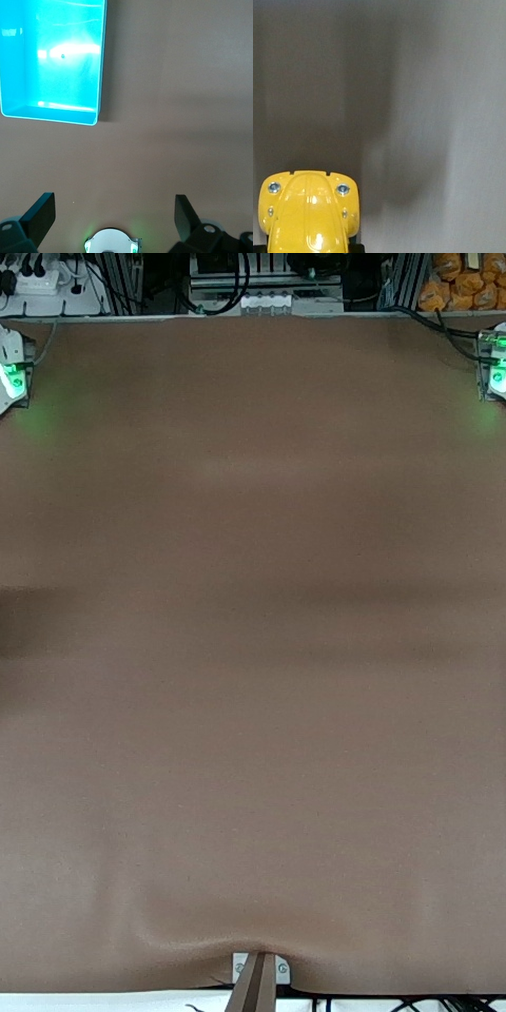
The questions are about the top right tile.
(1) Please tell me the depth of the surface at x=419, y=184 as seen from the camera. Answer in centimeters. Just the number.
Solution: 16
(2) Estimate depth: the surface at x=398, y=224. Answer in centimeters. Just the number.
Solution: 17
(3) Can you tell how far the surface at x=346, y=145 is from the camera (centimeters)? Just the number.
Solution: 16
